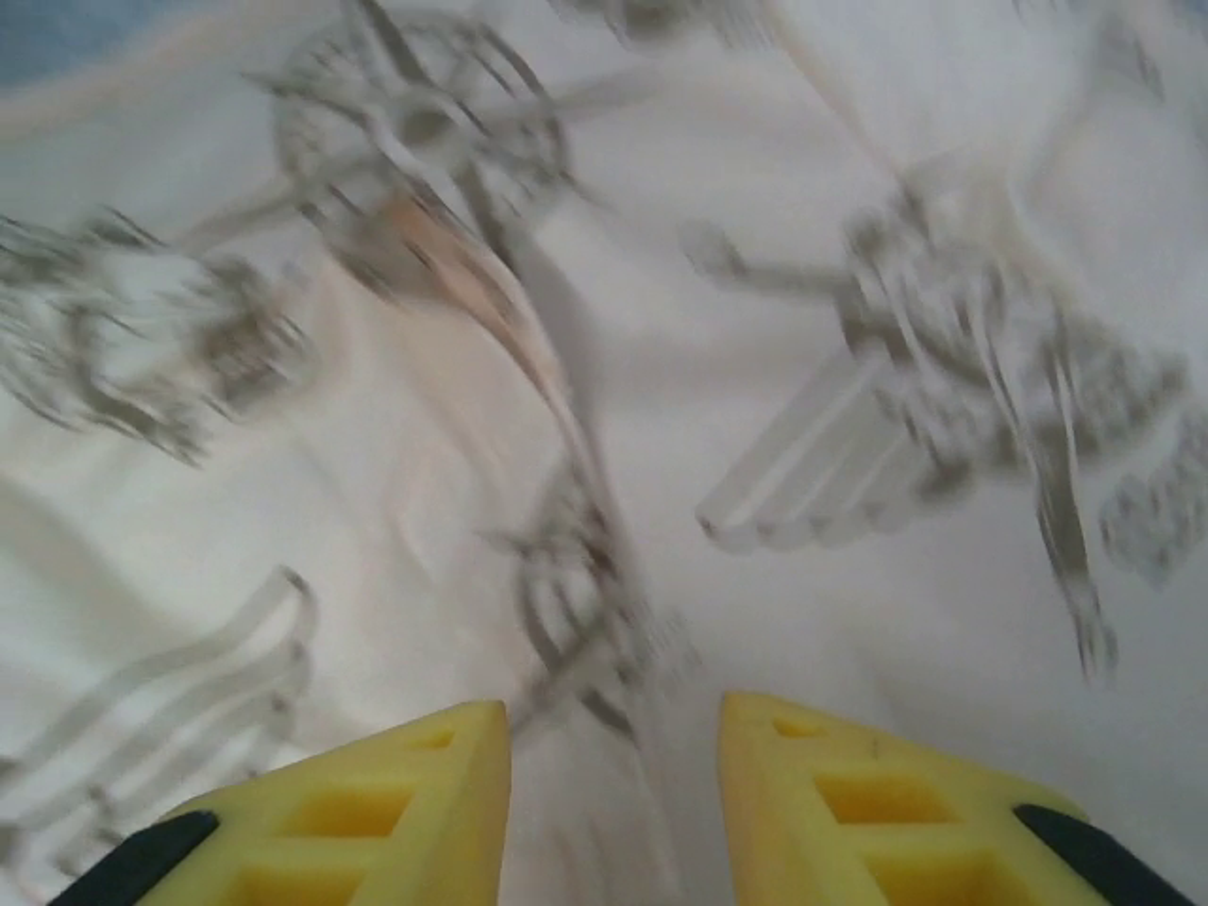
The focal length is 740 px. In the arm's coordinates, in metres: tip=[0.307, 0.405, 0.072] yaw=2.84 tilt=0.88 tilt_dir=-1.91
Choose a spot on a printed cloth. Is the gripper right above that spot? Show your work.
Printed cloth: at (795, 285)
Going straight down, the gripper lands at: (605, 753)
Gap right in the image: about 0.049 m
Gap up in the image: about 0.106 m
Image right, in the arm's axes = (cos(yaw), sin(yaw)) = (cos(2.84), sin(2.84)) = (-0.955, 0.297)
Image up, in the arm's axes = (-sin(yaw), cos(yaw)) = (-0.297, -0.955)
Move = gap right * image right + gap up * image up = 0.049 * (-0.955, 0.297) + 0.106 * (-0.297, -0.955) = (-0.078, -0.087) m
Target = tip + move = (0.307, 0.405) + (-0.078, -0.087) = (0.229, 0.318) m
Length of the move = sqrt((-0.078)^2 + (-0.087)^2) = 0.117 m
Lined up (within 0.02 m)? 0.117 >= 0.02, so no
